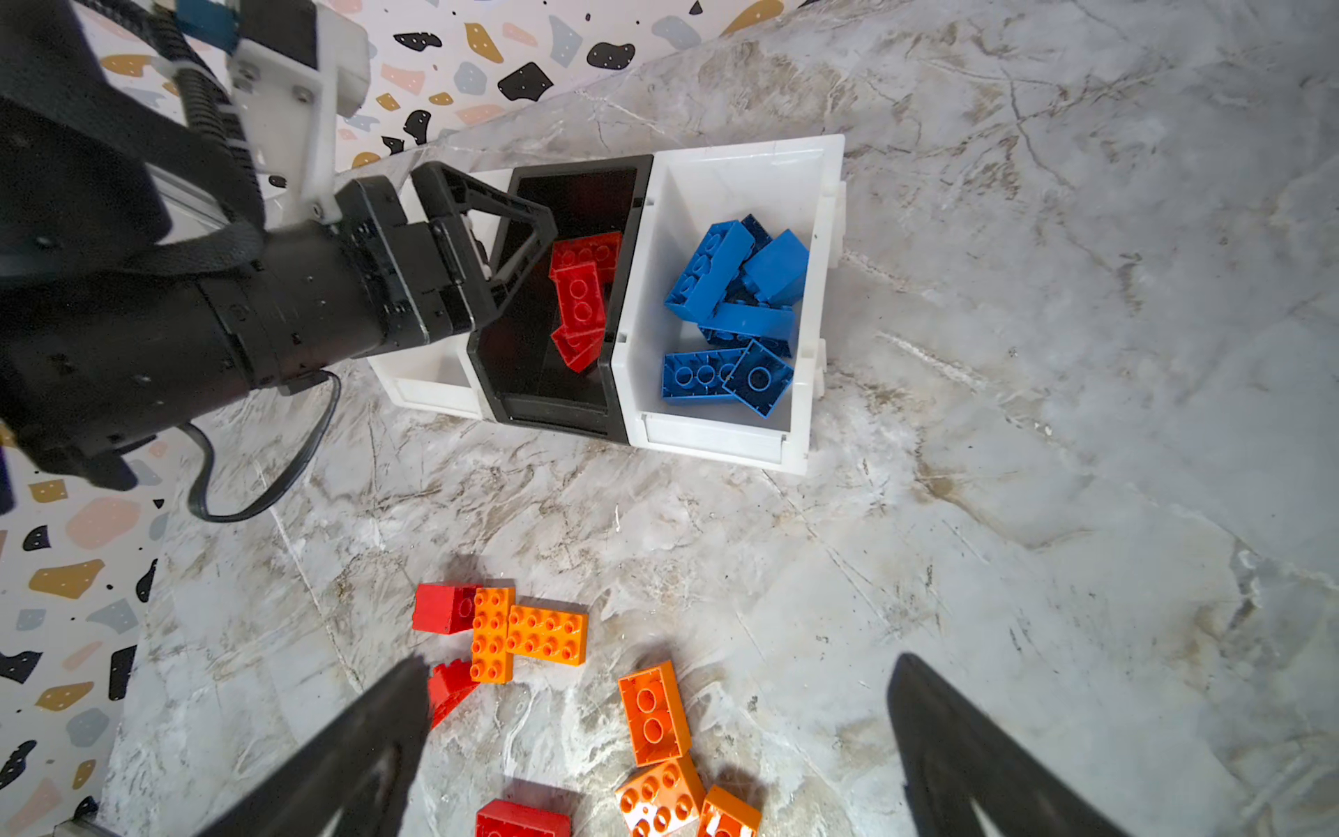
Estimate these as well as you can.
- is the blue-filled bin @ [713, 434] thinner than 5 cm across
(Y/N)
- N
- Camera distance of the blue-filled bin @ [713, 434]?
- 298 mm
